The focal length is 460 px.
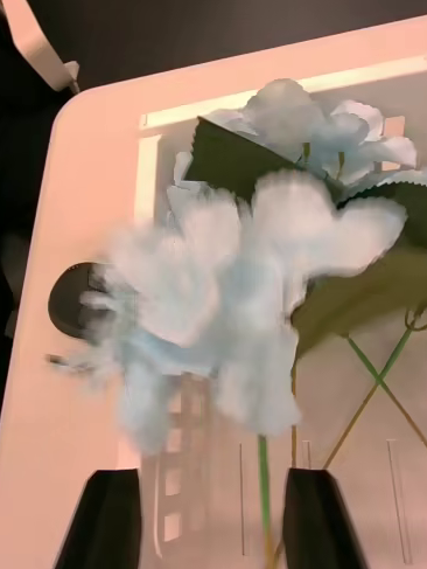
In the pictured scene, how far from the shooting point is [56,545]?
38.3 cm

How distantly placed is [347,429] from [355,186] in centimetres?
18.8

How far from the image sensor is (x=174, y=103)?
50.3 centimetres

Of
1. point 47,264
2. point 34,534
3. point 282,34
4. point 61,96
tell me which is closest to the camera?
point 34,534

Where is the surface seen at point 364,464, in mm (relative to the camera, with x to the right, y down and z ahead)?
(107, 127, 330)

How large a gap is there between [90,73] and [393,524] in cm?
181.7

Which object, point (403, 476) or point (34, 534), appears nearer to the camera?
point (403, 476)

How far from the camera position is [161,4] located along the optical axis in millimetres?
1725

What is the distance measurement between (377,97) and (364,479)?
0.268 m

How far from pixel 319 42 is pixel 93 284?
347 millimetres

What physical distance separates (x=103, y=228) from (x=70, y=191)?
0.071 m

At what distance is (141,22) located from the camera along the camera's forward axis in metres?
1.724

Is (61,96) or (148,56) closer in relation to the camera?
(61,96)

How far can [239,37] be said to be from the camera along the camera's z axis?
60.59 inches

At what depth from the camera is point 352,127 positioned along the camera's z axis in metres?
0.235

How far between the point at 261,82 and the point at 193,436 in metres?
0.360

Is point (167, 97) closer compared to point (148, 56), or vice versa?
point (167, 97)

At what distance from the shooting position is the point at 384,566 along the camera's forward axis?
0.309m

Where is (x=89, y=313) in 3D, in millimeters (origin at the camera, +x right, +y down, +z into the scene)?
(-116, 27, 429)

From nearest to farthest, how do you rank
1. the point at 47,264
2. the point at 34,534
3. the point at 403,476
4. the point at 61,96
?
the point at 403,476 < the point at 34,534 < the point at 47,264 < the point at 61,96

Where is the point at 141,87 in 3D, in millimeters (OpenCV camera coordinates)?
(-85, -234, 527)

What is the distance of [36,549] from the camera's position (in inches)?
15.20

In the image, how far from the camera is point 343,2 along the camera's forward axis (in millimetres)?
1447
